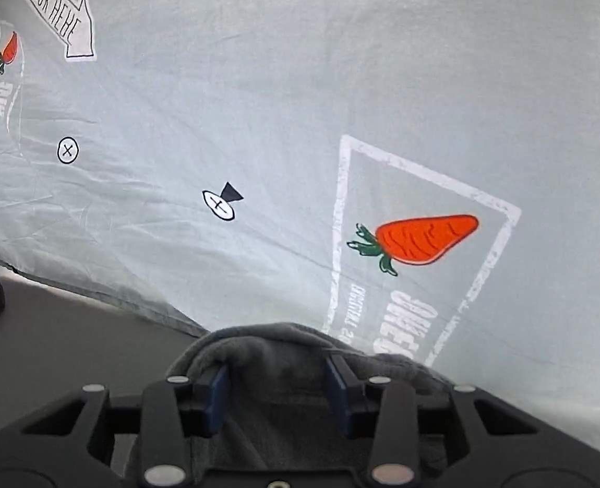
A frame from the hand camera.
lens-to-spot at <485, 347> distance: 19 cm.
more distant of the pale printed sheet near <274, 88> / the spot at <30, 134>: The spot at <30, 134>.
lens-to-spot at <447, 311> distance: 19 cm.
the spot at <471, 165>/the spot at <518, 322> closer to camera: The spot at <471, 165>.
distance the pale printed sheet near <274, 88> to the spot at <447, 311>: 14 cm.
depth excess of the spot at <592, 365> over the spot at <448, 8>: 4 cm.
